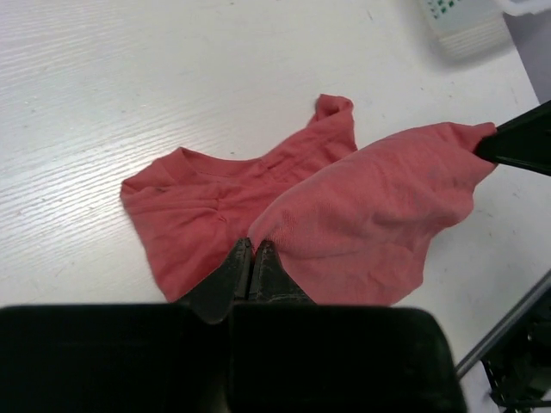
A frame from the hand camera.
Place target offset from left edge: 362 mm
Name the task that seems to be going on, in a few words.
Folding or spreading a reddish cloth
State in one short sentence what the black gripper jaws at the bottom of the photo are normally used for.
They are normally used for grasping and holding objects.
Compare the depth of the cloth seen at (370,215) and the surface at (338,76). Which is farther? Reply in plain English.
Depth comparison of the cloth seen at (370,215) and the surface at (338,76): the farther is the surface at (338,76).
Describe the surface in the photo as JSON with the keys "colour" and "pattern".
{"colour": "white", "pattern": "wood grain"}
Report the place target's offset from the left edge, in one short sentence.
The place target's offset from the left edge is 362 mm.
